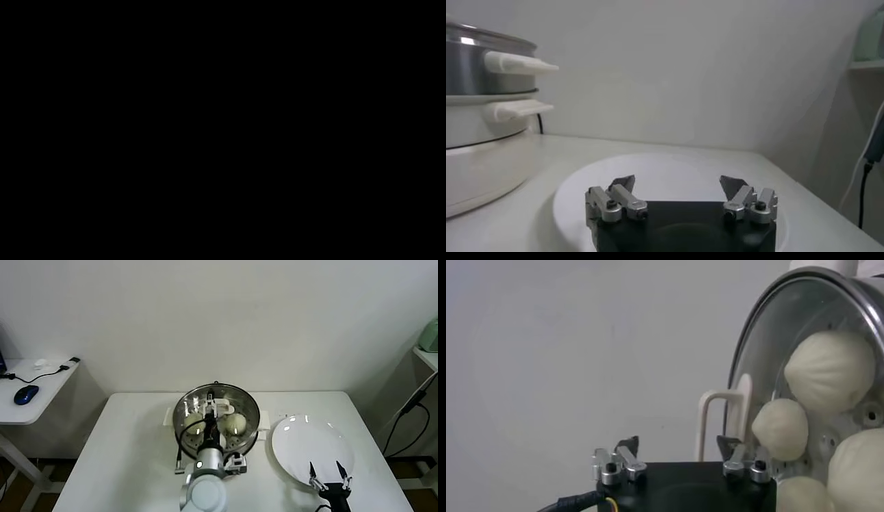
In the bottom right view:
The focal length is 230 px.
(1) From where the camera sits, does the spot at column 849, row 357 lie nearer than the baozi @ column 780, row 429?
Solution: Yes
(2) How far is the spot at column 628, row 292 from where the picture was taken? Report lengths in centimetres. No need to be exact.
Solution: 50 centimetres
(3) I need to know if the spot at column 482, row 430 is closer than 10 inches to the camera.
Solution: No
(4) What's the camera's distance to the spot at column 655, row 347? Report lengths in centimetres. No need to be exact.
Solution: 52 centimetres
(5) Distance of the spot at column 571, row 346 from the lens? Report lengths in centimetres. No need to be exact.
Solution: 51 centimetres
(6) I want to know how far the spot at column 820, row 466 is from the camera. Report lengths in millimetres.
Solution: 238 millimetres
